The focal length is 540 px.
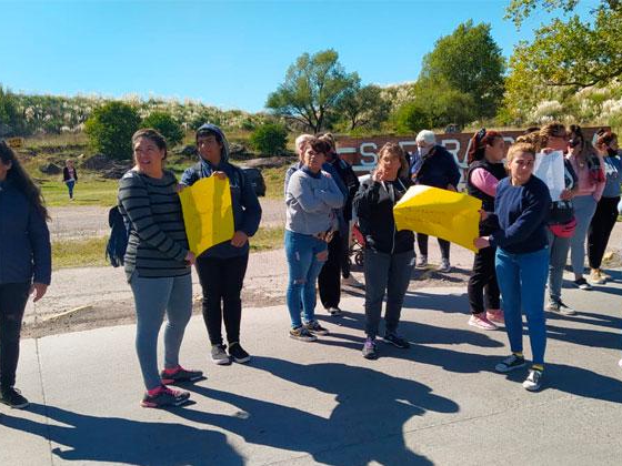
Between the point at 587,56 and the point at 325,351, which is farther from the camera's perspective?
the point at 587,56

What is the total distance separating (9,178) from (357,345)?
309 cm

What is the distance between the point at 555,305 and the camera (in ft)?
19.2

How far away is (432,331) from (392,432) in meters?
2.03

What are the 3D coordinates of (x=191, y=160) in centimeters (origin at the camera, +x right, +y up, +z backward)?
(-786, 482, -3631)

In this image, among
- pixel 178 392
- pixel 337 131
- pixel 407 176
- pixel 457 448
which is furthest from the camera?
pixel 337 131

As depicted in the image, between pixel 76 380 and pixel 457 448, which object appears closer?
pixel 457 448

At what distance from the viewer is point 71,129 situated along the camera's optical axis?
48198 mm

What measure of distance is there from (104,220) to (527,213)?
13.1 metres

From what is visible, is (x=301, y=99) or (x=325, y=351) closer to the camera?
(x=325, y=351)

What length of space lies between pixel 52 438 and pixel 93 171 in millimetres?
33572

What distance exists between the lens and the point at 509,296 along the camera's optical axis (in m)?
4.24

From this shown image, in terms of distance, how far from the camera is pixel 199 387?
4.17 meters

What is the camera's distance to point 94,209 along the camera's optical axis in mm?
17939

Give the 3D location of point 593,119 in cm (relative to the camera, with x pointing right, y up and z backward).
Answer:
(2169, 874, -4016)

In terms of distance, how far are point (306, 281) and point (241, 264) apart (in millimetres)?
952

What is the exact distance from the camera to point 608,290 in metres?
6.61

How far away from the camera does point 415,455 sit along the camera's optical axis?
317 cm

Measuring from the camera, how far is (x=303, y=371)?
4450 mm

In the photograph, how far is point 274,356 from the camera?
4.76 m

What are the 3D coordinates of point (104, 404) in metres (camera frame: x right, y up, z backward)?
(-1.46, -1.22, -3.94)

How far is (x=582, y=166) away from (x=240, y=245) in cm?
399

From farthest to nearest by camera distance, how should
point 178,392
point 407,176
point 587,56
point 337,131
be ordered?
1. point 337,131
2. point 587,56
3. point 407,176
4. point 178,392
